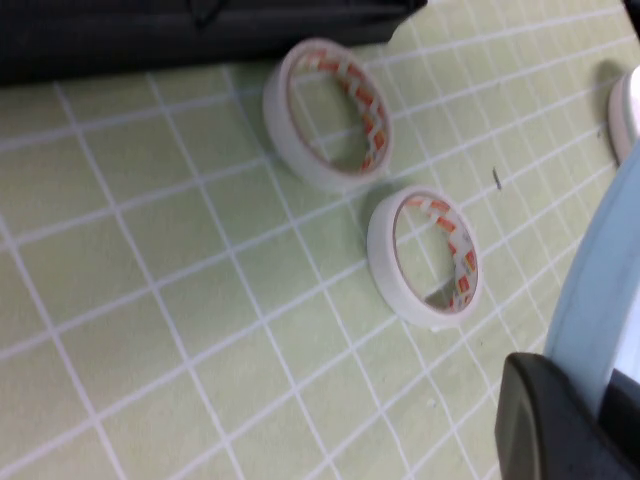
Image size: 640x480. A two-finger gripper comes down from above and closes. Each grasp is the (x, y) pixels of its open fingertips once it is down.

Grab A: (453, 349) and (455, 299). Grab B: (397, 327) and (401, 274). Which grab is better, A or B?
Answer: B

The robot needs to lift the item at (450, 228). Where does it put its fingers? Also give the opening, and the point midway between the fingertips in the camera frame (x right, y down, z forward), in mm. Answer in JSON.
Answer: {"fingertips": [[434, 291], [452, 341]], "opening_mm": 34, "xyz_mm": [83, 44, 395]}

